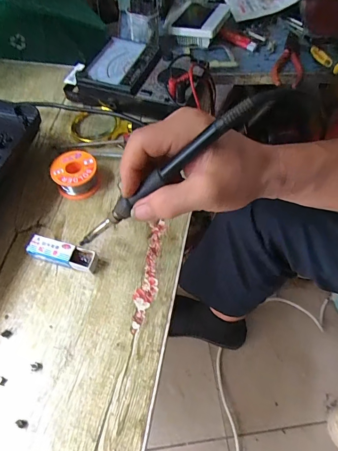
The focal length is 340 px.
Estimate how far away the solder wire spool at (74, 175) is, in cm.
41.4
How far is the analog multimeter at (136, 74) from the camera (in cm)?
50.2
